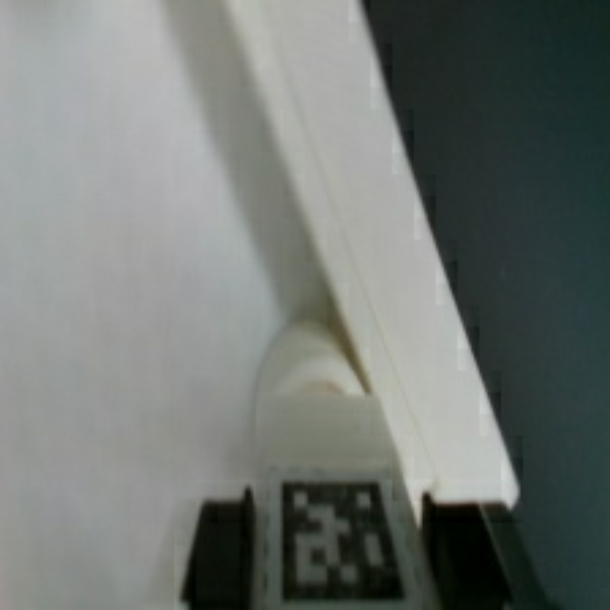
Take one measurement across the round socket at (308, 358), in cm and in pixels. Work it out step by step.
Physical size: about 2.7 cm
Edges: (266, 357), (347, 359)
Size in the image = sqrt((347 - 266)^2 + (359 - 357)^2) = 81 px
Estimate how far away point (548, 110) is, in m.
0.154
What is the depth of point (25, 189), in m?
0.123
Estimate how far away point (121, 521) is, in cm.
13.8
